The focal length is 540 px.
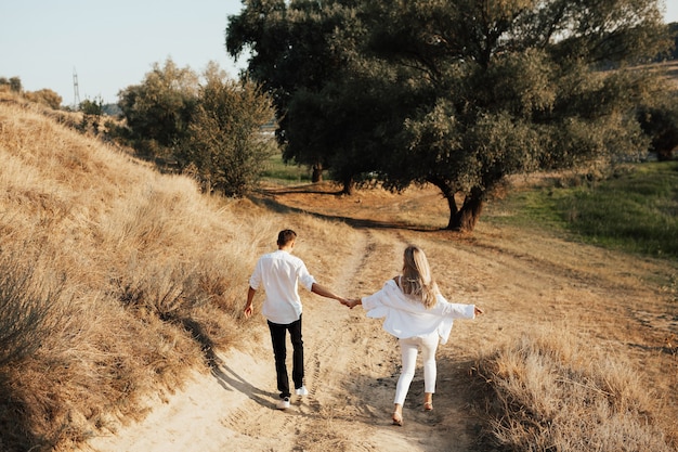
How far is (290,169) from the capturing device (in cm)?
4938

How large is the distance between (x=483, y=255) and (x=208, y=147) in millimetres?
10234

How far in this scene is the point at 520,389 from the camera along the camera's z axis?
19.8 feet

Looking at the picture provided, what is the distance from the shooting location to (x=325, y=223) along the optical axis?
66.7 ft

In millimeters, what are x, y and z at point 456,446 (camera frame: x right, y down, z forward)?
(1254, 2347, 5812)

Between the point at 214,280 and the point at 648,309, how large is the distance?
1049 cm

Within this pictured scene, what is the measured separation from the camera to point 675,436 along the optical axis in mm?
5750

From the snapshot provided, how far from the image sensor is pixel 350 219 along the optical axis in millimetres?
25578

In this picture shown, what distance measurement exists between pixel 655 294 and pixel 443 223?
12162 millimetres

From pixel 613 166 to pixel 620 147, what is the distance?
75.2 feet

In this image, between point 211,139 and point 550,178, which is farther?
point 550,178

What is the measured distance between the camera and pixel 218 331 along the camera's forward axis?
739 cm

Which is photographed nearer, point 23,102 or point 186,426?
point 186,426

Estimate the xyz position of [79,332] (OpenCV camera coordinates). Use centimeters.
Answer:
(-256, 105, 537)

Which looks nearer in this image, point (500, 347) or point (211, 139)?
point (500, 347)

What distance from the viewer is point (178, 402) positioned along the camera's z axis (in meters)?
5.85

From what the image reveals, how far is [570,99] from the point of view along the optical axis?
21.2 metres

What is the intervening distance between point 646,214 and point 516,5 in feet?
49.5

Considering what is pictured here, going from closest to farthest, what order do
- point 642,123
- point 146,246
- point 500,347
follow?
point 500,347, point 146,246, point 642,123

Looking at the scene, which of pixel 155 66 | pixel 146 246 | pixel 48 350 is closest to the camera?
pixel 48 350

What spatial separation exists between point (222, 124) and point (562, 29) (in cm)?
1345

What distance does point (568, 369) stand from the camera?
6.66 metres

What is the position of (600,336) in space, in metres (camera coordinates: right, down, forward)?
(4.93, 2.08, 10.27)
